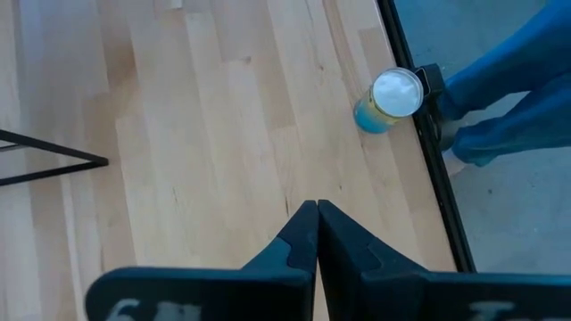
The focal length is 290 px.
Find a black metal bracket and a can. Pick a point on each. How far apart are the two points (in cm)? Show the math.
Black metal bracket: pixel (20, 142), depth ≈ 29.9 cm
Can: pixel (391, 101), depth ≈ 37.1 cm
Difference across the image ≈ 41.6 cm
Depth difference = 37.1 - 29.9 = 7.2 cm
Distance = √(difference across the image² + depth difference²) = √(41.6² + 7.2²) = 42.2 cm
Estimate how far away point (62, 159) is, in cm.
44.8
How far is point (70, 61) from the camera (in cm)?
47.0
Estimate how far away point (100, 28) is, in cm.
47.9
